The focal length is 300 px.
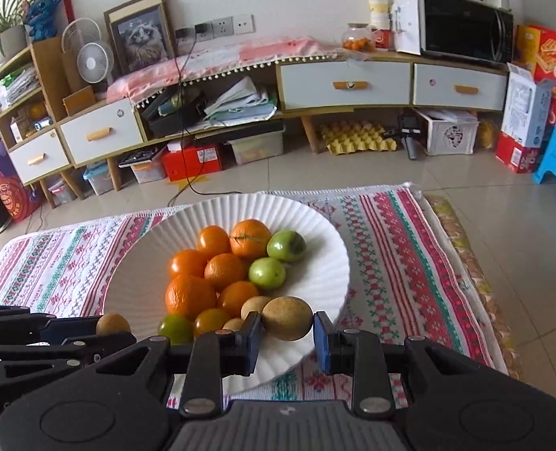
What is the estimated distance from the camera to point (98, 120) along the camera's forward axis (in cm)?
97.1

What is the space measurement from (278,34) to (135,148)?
2.458 ft

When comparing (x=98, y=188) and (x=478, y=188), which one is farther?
(x=98, y=188)

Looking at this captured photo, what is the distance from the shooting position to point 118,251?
0.33 metres

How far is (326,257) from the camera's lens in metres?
0.24

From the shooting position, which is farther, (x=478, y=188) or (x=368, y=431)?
(x=478, y=188)

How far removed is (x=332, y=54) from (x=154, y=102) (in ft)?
2.11

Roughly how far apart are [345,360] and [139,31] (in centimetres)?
140.4

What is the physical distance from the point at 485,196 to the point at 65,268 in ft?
3.82

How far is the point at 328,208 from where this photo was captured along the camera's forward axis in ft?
1.10

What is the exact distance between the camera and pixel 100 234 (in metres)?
0.37

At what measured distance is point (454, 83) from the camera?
91.3cm

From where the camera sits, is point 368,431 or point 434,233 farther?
point 434,233

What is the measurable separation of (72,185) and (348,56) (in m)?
1.30

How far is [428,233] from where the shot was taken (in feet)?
0.92

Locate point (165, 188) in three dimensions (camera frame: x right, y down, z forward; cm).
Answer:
(-45.0, -15.6, 113.8)

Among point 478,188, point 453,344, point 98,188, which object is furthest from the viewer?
point 98,188

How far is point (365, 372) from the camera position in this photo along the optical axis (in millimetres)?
67

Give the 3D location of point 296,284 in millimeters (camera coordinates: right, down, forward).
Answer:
(15, 48, 238)

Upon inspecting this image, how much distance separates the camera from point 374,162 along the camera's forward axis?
108.0 centimetres

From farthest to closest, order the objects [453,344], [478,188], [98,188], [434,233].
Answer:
1. [98,188]
2. [478,188]
3. [434,233]
4. [453,344]

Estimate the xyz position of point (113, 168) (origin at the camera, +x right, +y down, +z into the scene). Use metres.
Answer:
(-0.711, -0.258, 1.141)

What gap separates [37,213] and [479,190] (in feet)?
6.69
